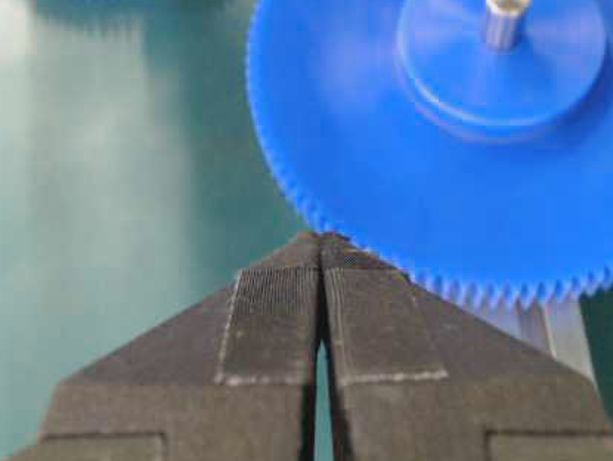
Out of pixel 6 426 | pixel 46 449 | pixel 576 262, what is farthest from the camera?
pixel 6 426

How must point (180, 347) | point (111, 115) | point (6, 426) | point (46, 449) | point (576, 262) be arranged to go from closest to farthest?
point (46, 449) < point (180, 347) < point (576, 262) < point (6, 426) < point (111, 115)

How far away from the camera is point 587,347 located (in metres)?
0.271

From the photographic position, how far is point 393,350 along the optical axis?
0.103m

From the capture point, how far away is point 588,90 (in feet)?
0.887

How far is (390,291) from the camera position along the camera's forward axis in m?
0.120

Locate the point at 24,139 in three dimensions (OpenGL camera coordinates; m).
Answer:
(-0.098, 0.032, -0.334)

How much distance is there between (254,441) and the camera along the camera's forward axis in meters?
0.088

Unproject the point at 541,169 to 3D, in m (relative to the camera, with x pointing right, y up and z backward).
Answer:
(0.067, 0.017, -0.272)

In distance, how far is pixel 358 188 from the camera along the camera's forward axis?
0.896 feet

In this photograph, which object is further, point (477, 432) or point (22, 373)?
point (22, 373)

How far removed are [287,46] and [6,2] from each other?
128mm

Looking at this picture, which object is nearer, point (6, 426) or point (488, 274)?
point (488, 274)

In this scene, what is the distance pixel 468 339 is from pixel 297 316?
2.3 centimetres

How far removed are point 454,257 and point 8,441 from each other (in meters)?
0.148

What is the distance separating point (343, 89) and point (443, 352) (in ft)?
0.625

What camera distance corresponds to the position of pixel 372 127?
0.915 ft

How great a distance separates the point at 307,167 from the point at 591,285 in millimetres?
86

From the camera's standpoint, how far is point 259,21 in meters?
0.292

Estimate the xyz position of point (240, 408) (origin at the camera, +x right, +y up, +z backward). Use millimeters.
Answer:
(-6, -17, -91)

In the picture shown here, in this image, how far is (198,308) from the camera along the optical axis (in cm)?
11.8

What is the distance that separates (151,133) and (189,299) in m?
0.062
